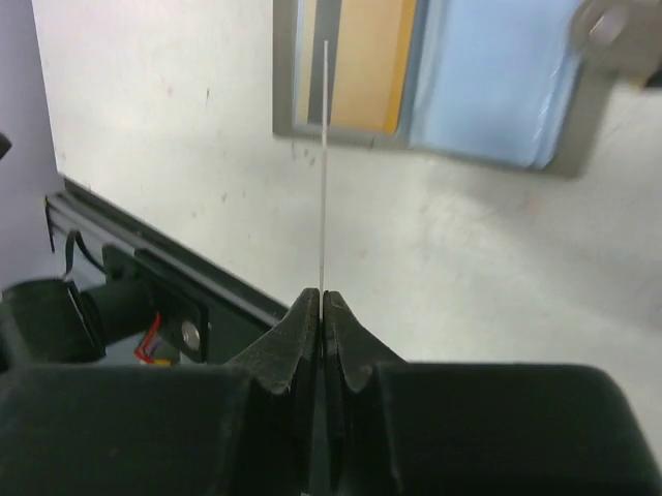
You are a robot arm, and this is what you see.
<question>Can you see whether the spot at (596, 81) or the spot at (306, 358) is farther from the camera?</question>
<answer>The spot at (596, 81)</answer>
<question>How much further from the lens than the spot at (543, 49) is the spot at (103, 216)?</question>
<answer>Approx. 327 millimeters</answer>
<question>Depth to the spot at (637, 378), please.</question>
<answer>Approx. 174 millimeters</answer>
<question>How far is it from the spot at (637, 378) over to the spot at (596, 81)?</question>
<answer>Approx. 127 millimeters</answer>
